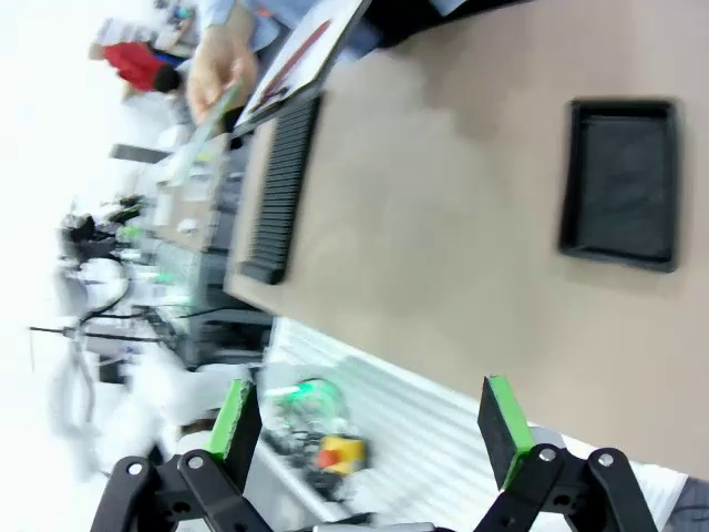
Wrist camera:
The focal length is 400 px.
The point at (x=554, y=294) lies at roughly 0.42 m from the camera.
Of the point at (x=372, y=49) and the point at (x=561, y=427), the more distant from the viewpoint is the point at (x=372, y=49).
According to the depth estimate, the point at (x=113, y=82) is 3.16 m from the camera.
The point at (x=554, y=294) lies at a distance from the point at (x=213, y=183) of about 1.72 m.
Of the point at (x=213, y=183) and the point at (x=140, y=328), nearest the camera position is the point at (x=213, y=183).
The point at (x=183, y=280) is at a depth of 1.98 m.
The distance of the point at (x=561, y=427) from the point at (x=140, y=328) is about 2.61 m.
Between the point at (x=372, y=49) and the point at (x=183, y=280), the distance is 1.64 m.
